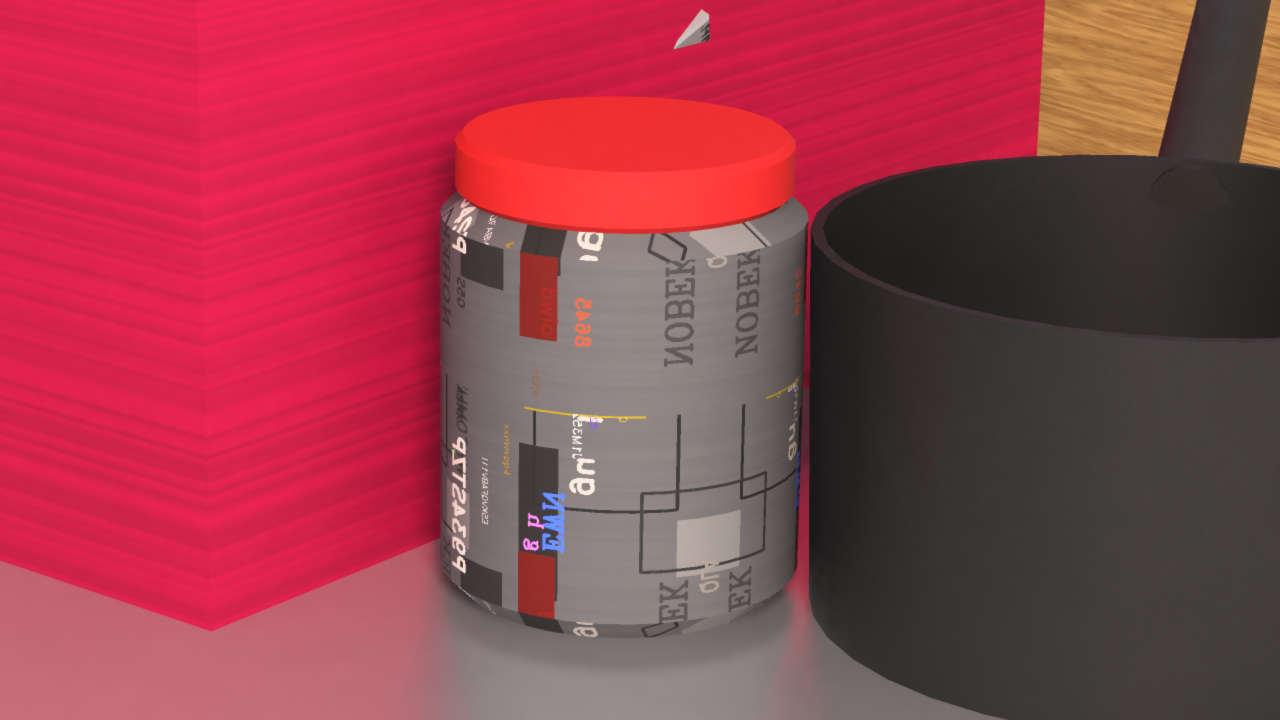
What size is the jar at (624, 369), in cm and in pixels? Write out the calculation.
Physical span ≈ 13.7 cm
Edges: (624, 97), (624, 637)
Span in pixels = 637 - 97 = 540 px
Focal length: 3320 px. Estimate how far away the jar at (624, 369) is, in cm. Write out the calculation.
Depth = focal length × physical span / span in pixels = 3320 × 13.7 / 540 = 84.2 cm
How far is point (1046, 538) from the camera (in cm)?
74.1
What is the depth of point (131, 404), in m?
0.801
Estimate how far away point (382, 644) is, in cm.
79.6
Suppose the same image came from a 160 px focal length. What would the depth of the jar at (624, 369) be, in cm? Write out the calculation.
Depth = focal length × physical span / span in pixels = 160 × 13.7 / 540 = 4.1 cm
